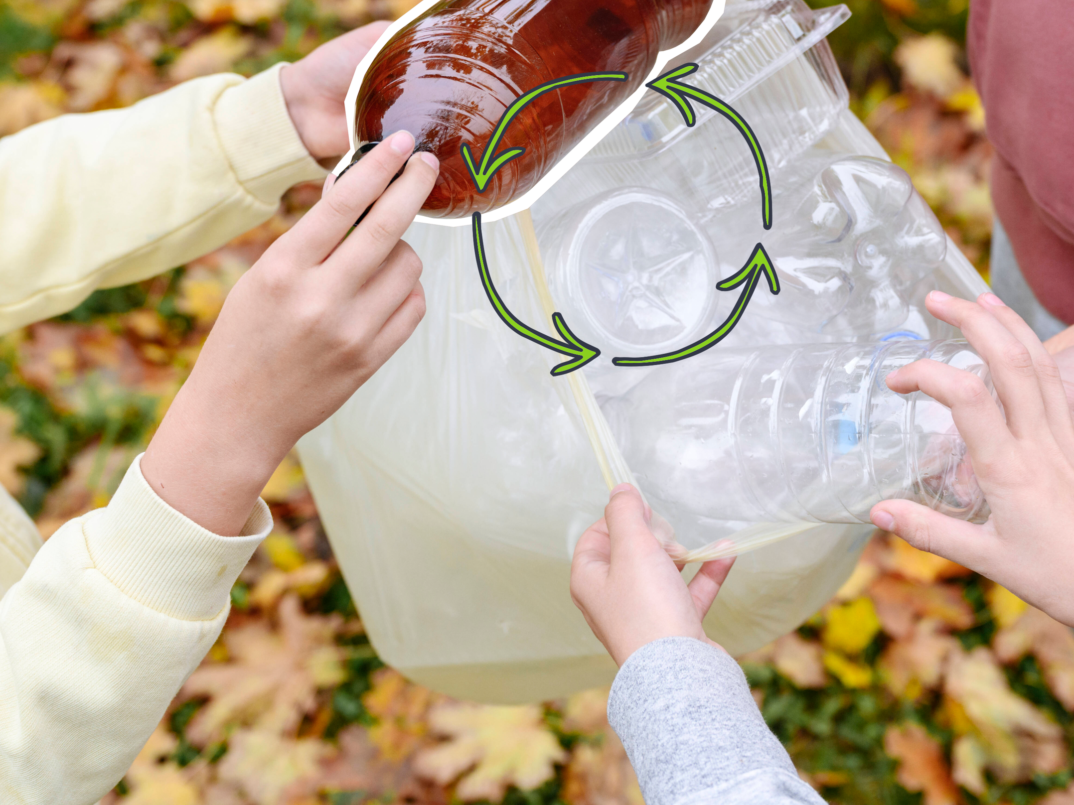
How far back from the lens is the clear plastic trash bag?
799mm
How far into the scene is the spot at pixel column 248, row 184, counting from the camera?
895mm
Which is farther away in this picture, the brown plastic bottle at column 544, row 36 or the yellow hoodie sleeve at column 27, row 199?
The yellow hoodie sleeve
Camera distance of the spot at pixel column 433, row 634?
950mm
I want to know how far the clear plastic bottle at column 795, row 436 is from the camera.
787mm
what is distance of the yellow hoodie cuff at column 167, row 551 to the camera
689mm
